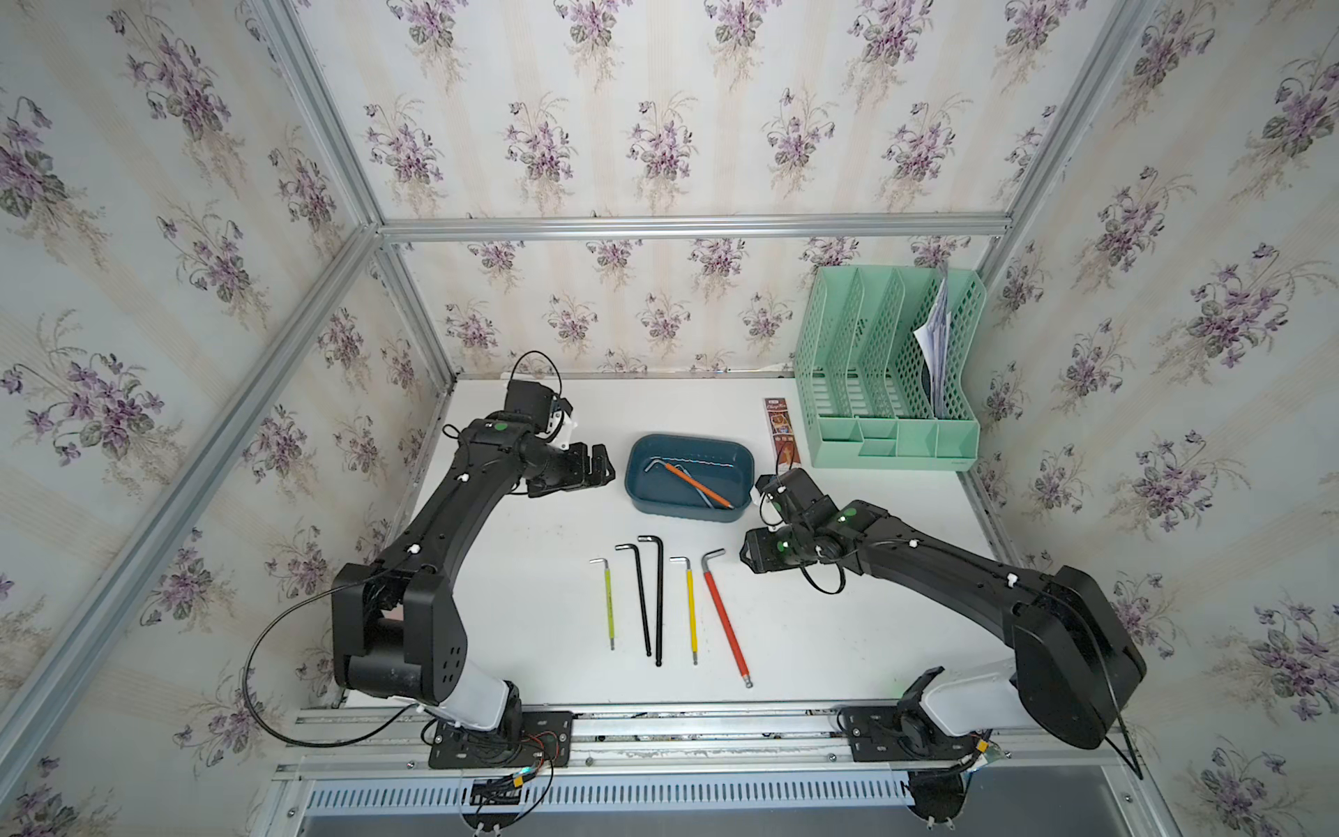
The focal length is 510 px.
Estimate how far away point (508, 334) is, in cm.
117.6
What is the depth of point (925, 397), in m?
1.078
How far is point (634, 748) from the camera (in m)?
0.741
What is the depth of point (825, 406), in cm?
116.1
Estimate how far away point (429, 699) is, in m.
0.439
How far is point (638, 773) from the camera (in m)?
0.735
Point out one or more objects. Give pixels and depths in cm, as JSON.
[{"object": "long black hex key", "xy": [661, 542], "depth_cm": 94.5}, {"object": "orange handled hex key", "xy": [669, 466], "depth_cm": 105.0}, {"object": "yellow handled hex key", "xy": [690, 582], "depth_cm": 90.2}, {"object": "red handled hex key", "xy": [727, 628], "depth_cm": 84.8}, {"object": "green handled hex key", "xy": [607, 572], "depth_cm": 91.6}, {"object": "short black hex key", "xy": [633, 547], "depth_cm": 94.5}]
